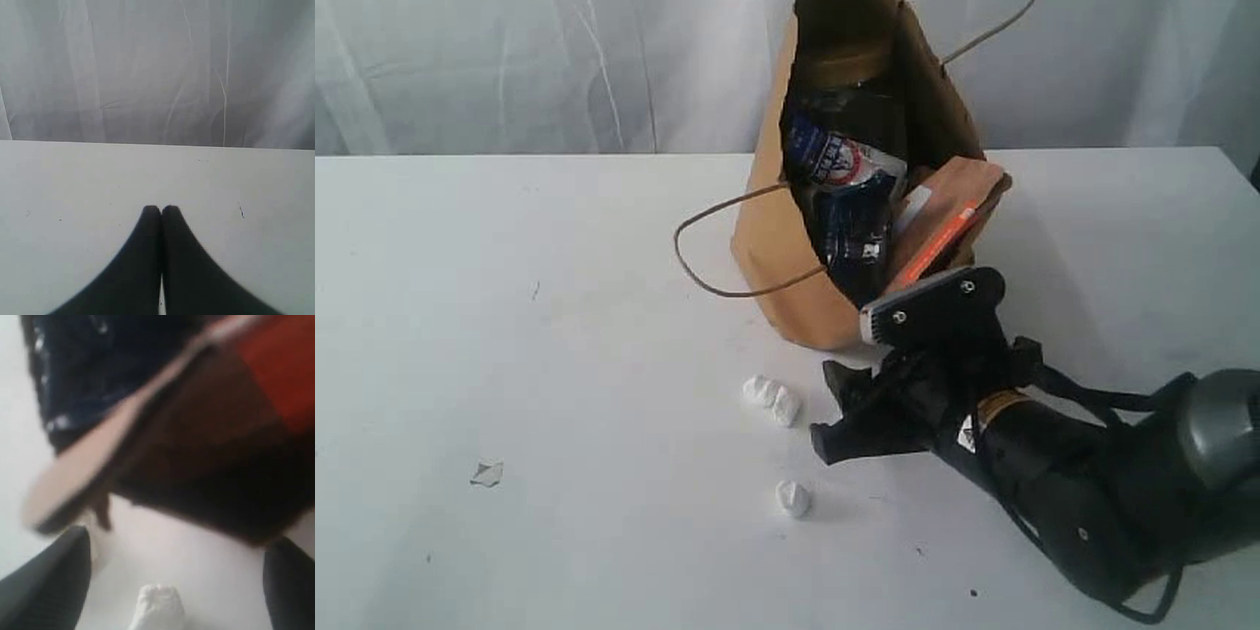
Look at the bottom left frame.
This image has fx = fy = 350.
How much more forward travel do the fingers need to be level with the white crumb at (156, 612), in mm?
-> 14 mm.
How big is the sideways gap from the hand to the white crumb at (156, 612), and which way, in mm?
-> Left by 9 mm.
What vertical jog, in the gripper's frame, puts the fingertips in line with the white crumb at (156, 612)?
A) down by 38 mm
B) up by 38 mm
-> A
